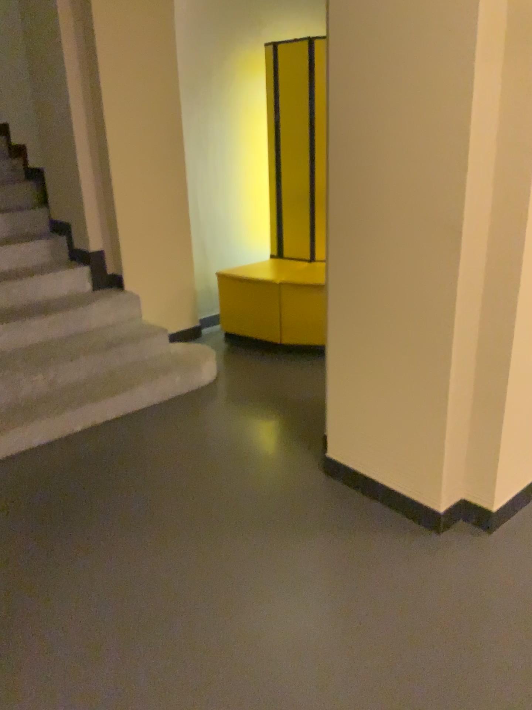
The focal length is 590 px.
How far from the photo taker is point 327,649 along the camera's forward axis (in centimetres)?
169

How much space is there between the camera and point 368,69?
1888 millimetres

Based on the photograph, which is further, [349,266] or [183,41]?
[183,41]

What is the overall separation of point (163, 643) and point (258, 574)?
39 cm

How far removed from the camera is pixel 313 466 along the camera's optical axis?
2602 millimetres

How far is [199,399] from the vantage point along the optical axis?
3301 mm

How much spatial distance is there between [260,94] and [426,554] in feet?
10.8

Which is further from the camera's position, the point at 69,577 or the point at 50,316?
the point at 50,316

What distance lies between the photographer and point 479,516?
2123 mm

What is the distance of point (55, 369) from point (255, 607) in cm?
187

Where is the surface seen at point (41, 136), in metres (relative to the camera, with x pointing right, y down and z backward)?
(-1.45, -1.38, -3.87)

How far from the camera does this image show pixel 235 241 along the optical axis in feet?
14.9

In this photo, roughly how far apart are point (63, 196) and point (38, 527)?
238 cm

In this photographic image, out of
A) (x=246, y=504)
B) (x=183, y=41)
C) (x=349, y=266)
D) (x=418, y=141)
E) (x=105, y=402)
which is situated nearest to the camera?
(x=418, y=141)

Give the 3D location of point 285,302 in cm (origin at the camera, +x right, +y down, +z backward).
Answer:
(13, -29, -383)

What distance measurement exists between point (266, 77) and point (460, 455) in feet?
9.98

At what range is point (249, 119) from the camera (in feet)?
13.9

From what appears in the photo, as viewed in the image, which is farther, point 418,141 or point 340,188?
point 340,188

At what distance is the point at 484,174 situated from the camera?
1.79 meters

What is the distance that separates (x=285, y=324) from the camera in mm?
3893

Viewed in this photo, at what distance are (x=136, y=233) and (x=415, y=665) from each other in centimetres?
299

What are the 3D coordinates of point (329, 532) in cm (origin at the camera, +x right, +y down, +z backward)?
(24, 68, -217)

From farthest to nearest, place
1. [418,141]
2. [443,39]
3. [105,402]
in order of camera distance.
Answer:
[105,402], [418,141], [443,39]
